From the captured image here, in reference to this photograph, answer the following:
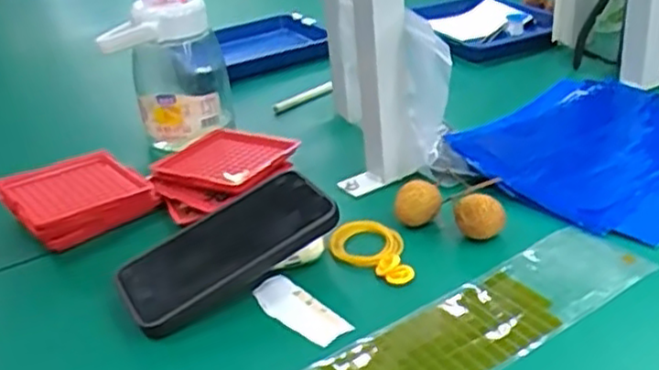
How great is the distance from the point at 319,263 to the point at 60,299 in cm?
18.7

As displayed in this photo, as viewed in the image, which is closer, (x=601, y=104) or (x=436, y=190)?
(x=436, y=190)

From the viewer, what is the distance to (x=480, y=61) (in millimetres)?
856

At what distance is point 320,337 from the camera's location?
0.47m

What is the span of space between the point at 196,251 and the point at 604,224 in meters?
0.31

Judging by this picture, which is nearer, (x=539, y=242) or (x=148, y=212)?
(x=539, y=242)

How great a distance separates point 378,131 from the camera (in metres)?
0.59

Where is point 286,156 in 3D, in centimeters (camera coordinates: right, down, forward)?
(-3.9, -2.6, 63.7)

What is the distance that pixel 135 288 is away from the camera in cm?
48.9

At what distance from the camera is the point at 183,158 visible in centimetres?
65.2

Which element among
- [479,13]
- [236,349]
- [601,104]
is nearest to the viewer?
[236,349]

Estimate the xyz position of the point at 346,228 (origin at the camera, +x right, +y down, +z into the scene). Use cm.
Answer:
(1.3, 3.4, 55.8)

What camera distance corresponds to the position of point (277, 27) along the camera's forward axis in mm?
1051

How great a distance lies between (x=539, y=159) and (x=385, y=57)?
168 mm

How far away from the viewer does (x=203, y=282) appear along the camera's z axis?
0.48 metres

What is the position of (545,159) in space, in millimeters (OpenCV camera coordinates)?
(191, -22, 622)

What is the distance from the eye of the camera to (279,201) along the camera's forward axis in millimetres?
537

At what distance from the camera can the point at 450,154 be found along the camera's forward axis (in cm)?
61.1

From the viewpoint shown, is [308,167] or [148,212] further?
[308,167]

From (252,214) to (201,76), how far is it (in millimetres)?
317

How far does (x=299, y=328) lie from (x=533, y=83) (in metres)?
0.49

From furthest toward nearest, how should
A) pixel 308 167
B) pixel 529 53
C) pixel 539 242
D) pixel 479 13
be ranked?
pixel 479 13
pixel 529 53
pixel 308 167
pixel 539 242

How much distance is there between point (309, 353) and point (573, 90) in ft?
1.54
